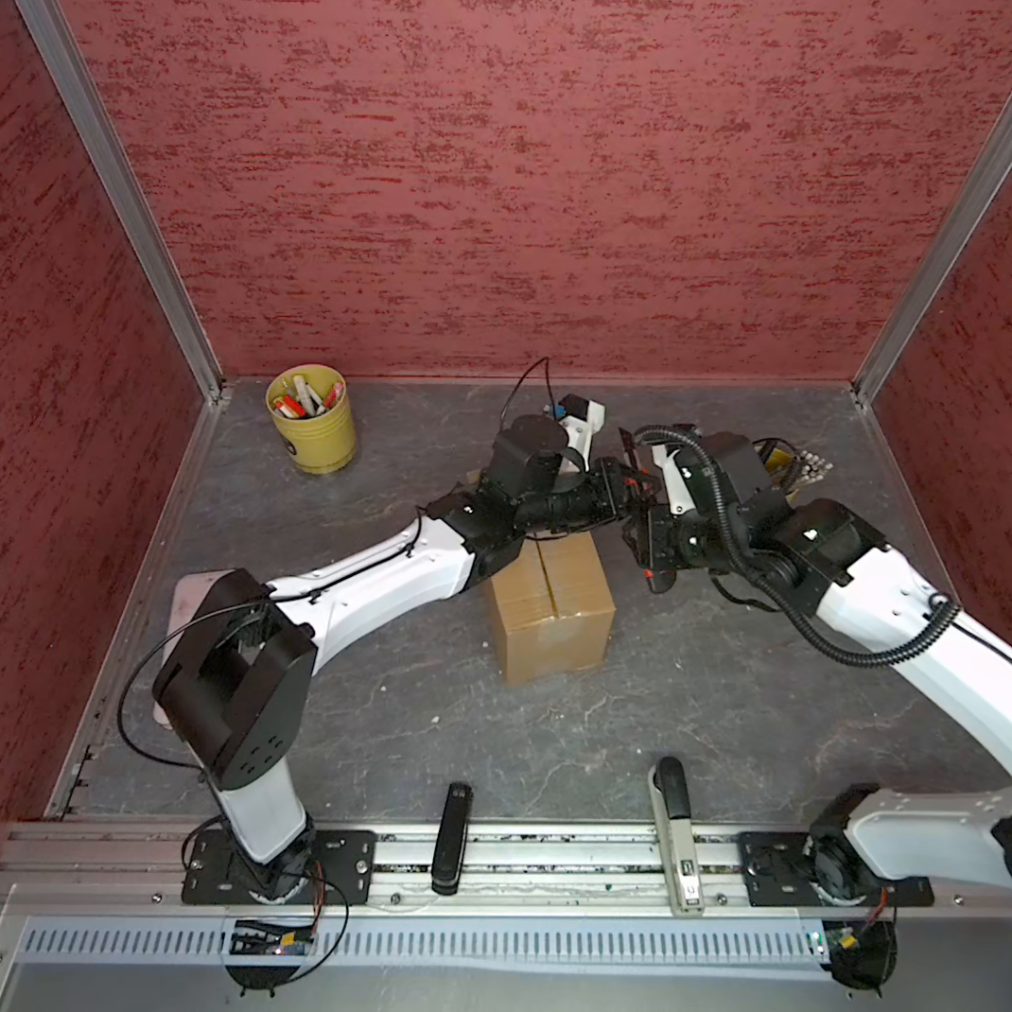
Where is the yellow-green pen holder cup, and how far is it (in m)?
(321, 438), 1.002 m
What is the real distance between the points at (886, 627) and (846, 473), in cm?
69.6
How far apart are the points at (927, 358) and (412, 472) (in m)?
0.852
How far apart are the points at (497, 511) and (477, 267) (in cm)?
53.3
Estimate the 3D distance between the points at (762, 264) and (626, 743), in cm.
73.5
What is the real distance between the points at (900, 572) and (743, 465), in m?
0.138
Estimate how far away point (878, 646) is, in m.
0.500
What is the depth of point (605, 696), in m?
0.882
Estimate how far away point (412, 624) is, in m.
0.939
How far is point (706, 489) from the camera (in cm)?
58.3
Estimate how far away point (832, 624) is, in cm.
51.8
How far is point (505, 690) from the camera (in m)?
0.886
